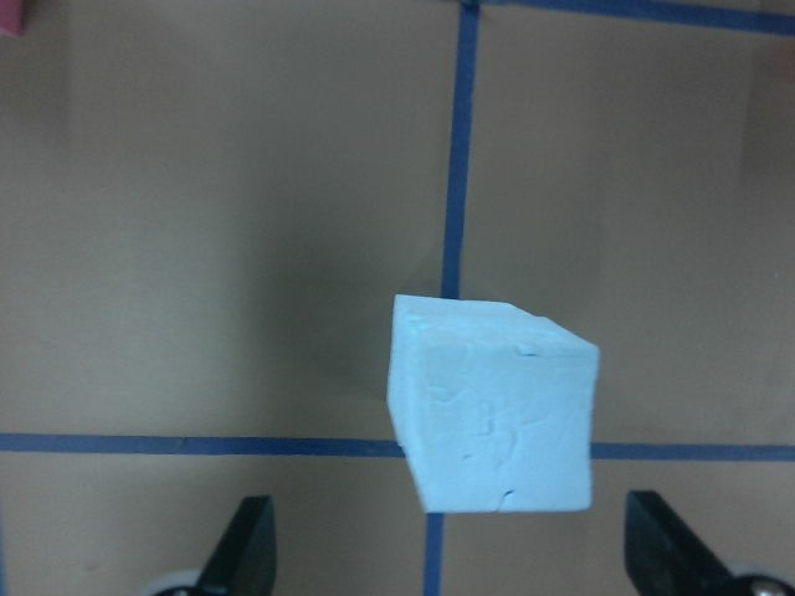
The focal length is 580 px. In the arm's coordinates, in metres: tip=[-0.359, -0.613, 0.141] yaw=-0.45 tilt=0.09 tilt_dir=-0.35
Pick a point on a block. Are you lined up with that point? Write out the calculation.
Block: at (490, 394)
Where the gripper would land: (429, 460)
Gap right in the picture ~ 0.021 m
Gap up in the picture ~ 0.023 m
Picture right, in the arm's axes = (cos(yaw), sin(yaw)) = (cos(-0.45), sin(-0.45)) = (0.900, -0.435)
Picture up, in the arm's axes = (-sin(yaw), cos(yaw)) = (0.435, 0.900)
Move = gap right * picture right + gap up * picture up = 0.021 * (0.900, -0.435) + 0.023 * (0.435, 0.900) = (0.029, 0.012) m
Goal = tip + move = (-0.359, -0.613) + (0.029, 0.012) = (-0.330, -0.601) m
Length of the move = sqrt(0.029**2 + 0.012**2) = 0.031 m
Lined up (within 0.02 m)? 0.031 >= 0.02, so no
